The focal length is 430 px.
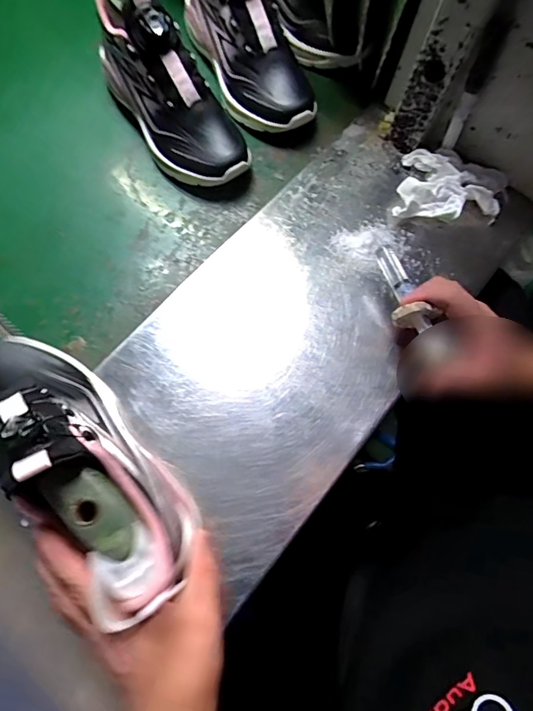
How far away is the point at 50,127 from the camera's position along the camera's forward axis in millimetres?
504

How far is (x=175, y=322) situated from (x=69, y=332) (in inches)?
4.53

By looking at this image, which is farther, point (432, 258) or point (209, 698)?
point (432, 258)

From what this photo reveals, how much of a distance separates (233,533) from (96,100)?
0.51m

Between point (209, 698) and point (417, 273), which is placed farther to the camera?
point (417, 273)

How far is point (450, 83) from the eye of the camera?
0.40m

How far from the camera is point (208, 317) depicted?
42.0 centimetres

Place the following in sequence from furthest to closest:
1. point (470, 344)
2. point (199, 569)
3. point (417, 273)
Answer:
1. point (417, 273)
2. point (470, 344)
3. point (199, 569)

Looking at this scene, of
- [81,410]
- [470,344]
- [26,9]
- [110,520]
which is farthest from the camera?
[26,9]

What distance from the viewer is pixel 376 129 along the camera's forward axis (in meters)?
0.49

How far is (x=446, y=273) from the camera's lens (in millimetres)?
447

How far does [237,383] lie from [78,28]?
48.3 cm

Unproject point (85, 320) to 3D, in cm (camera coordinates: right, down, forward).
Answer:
(-18.8, -3.6, 44.0)

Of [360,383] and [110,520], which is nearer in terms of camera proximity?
[110,520]

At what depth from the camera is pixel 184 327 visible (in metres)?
0.41

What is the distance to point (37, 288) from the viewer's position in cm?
44.7

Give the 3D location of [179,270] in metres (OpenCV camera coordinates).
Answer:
(-0.095, -0.092, 0.461)

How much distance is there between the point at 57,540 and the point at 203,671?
12.1 cm

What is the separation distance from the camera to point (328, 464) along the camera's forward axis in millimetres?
380

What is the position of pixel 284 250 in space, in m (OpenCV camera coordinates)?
(0.019, -0.109, 0.443)

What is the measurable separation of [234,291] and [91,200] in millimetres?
203

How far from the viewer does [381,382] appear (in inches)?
15.95

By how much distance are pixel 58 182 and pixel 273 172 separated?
247 millimetres
